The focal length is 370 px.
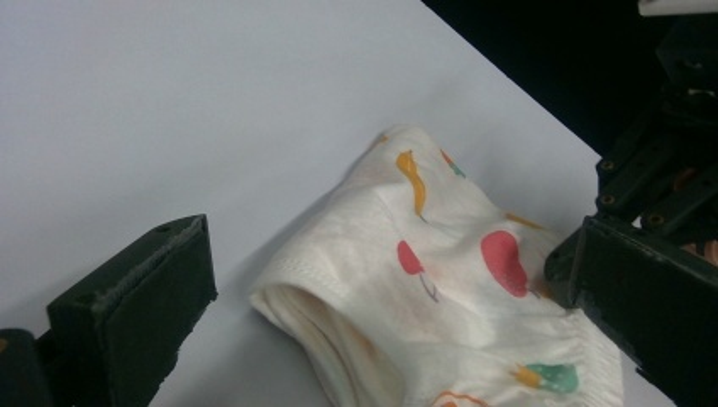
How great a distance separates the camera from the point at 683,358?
0.061 metres

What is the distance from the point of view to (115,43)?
0.178m

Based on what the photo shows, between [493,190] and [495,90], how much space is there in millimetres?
149

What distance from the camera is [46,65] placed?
15.5cm

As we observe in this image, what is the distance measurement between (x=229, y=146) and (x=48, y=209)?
73 mm

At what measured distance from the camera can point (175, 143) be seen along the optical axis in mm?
162

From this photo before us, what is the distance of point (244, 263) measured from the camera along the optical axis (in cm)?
14.5

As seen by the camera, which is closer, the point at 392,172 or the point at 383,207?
the point at 383,207

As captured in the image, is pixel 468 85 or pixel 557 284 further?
pixel 468 85

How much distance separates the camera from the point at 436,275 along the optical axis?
149 millimetres

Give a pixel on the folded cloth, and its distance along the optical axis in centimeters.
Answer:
(441, 280), 14.9 centimeters

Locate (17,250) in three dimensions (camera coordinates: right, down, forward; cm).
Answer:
(-10.6, 1.4, 11.4)

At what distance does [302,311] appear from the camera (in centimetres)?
12.8

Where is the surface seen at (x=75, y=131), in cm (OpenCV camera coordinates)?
(-11.2, -2.9, 14.4)

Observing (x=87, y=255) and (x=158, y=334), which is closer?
(x=158, y=334)

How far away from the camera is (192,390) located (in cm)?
11.3

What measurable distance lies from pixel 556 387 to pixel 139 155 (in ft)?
0.611

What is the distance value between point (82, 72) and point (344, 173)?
12.8cm
